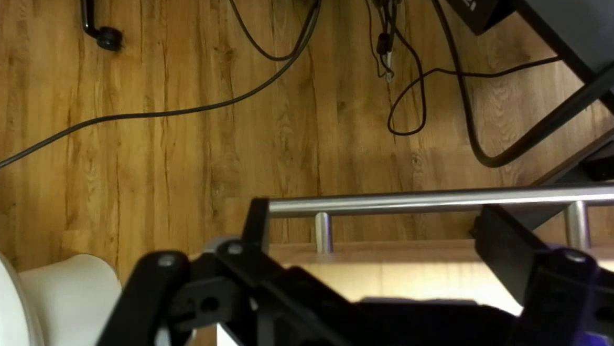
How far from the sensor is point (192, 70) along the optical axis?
3.698 feet

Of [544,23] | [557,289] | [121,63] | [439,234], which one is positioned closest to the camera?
[557,289]

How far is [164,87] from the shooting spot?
113.9 cm

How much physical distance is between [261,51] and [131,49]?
423mm

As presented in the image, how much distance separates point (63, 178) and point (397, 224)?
3.261ft

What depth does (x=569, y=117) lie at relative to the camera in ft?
0.795

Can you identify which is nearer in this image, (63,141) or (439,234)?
(439,234)

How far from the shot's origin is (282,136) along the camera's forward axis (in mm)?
1048

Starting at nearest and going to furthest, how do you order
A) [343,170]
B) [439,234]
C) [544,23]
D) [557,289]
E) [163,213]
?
[557,289] → [544,23] → [439,234] → [343,170] → [163,213]

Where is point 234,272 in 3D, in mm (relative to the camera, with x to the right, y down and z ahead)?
(-20, 27, 106)

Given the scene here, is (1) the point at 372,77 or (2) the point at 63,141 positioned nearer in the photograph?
(1) the point at 372,77

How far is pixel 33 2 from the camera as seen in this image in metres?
1.254

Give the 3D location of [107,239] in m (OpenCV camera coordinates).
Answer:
(-0.581, 0.194, 1.122)

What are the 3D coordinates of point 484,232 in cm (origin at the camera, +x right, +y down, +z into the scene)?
(7.2, 2.4, 15.6)

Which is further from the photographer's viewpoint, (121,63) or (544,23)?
(121,63)

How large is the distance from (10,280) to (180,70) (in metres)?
0.676

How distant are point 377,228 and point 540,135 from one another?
72.2 centimetres

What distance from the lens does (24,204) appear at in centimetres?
118.5

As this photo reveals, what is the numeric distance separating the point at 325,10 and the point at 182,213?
691mm

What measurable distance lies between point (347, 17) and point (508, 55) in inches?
16.48

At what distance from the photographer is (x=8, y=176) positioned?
1.206m

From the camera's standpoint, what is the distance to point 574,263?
112 millimetres

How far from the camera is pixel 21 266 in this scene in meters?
1.168
